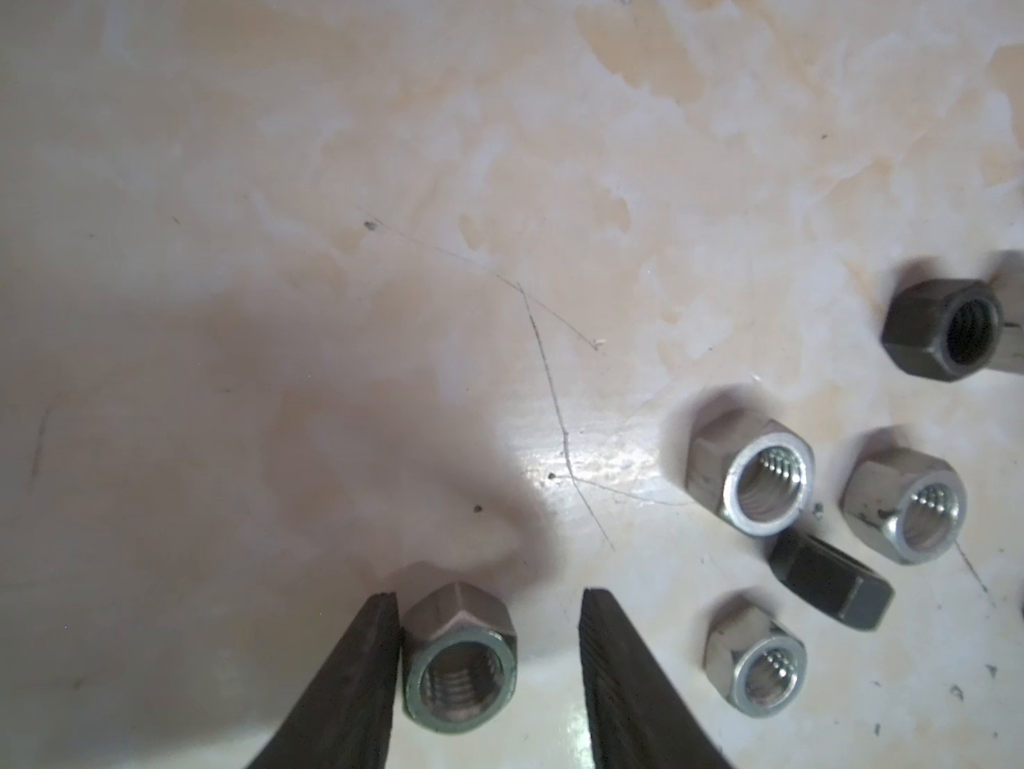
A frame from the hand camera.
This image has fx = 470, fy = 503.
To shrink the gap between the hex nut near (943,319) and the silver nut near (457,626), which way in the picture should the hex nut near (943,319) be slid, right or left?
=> Left
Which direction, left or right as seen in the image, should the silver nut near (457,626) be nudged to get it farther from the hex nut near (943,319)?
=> Left
